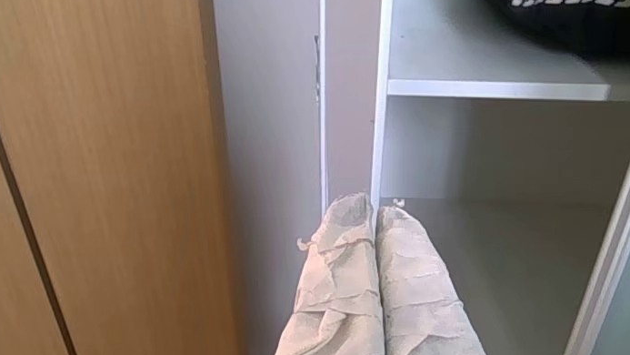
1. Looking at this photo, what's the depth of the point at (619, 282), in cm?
About 64.0 cm
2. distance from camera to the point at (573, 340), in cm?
About 69.6 cm
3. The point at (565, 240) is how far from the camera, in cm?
About 111.5 cm
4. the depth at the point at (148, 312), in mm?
About 472 mm
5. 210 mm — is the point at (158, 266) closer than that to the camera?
No
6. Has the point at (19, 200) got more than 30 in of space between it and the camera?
No
